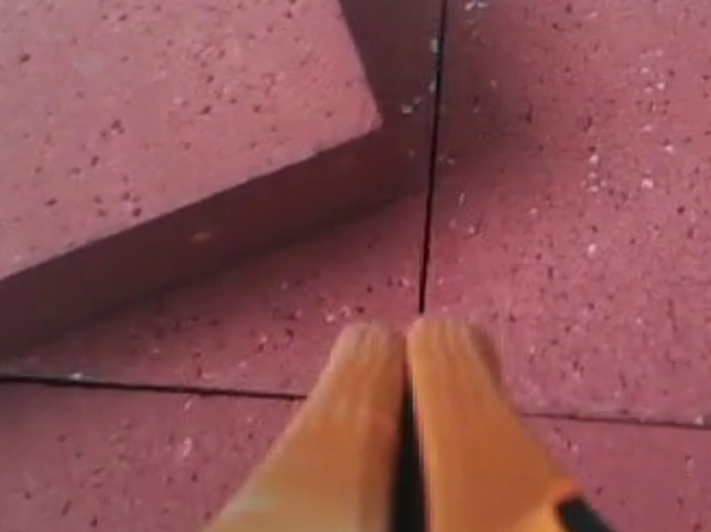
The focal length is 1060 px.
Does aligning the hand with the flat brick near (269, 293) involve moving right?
no

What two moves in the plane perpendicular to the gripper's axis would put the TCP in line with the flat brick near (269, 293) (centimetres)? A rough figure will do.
left 3cm, then down 6cm

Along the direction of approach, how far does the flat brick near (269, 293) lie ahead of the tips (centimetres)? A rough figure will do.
about 13cm

